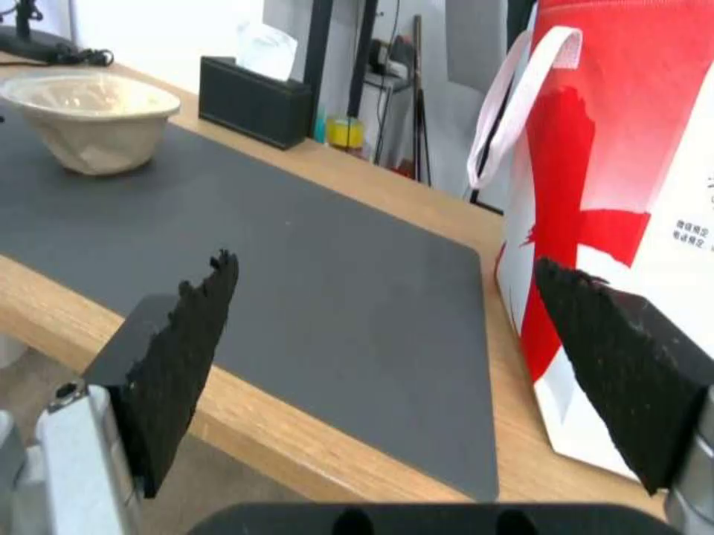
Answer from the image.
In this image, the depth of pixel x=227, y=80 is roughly 0.72 m.
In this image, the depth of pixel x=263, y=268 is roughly 0.41 m.
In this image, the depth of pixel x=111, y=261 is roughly 0.36 m.
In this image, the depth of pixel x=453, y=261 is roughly 0.55 m.
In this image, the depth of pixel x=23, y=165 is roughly 0.45 m.
